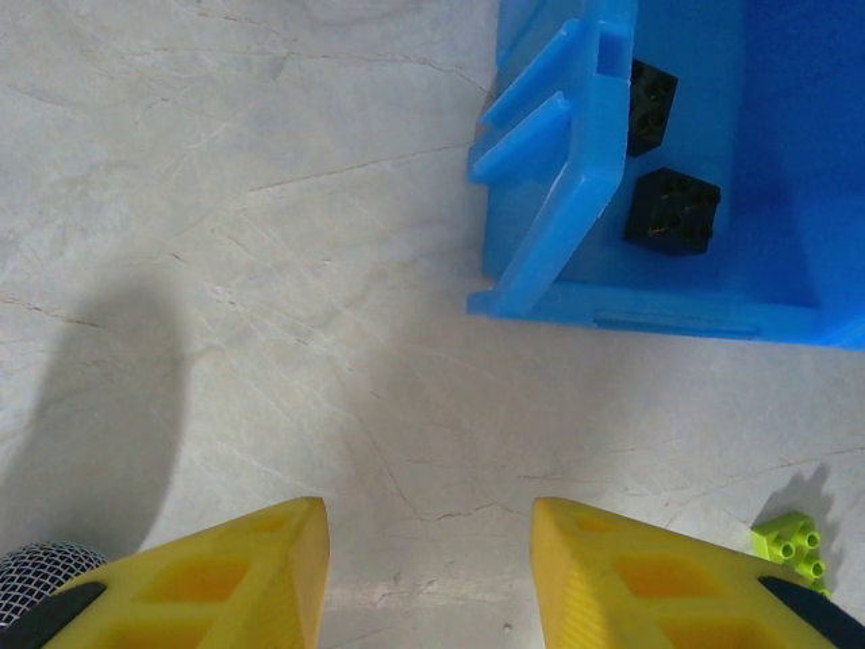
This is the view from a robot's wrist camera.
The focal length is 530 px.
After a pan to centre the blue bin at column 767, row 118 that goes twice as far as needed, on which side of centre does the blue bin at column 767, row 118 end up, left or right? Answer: Left
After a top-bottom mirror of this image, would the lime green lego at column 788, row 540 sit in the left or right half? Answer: Right
